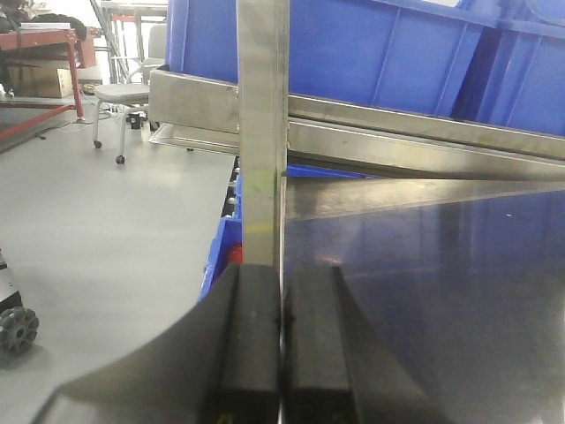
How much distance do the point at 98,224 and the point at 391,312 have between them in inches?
73.77

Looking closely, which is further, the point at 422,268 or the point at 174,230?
the point at 174,230

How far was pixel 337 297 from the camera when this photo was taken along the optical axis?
0.315 feet

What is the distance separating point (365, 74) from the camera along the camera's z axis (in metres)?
0.647

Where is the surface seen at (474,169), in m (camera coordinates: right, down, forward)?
(0.283, -0.034, 0.620)

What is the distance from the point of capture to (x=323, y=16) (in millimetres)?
605

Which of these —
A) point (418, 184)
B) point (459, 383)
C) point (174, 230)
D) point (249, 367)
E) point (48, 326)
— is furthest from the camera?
point (174, 230)

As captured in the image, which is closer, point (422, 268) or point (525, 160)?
point (422, 268)

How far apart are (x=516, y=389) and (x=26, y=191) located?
253.3cm

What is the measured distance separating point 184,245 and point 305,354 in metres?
1.799

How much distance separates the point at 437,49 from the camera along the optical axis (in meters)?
0.639

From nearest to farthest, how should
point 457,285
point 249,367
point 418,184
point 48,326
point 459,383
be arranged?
point 249,367
point 459,383
point 457,285
point 418,184
point 48,326

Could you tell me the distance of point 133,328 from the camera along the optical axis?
1367 millimetres

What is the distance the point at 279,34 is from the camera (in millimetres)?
522

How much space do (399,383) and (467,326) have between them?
0.915 ft

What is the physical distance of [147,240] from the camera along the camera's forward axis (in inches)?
72.97

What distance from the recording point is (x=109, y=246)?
1.799 metres

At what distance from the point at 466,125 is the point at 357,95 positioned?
161mm

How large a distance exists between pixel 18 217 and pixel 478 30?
6.806 feet

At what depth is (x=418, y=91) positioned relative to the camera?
26.05 inches

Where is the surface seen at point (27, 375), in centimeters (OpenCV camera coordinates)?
(-66.2, 49.2, 118.1)

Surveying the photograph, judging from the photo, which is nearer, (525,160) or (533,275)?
(533,275)

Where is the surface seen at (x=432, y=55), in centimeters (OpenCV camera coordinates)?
(23.1, -20.2, 64.3)
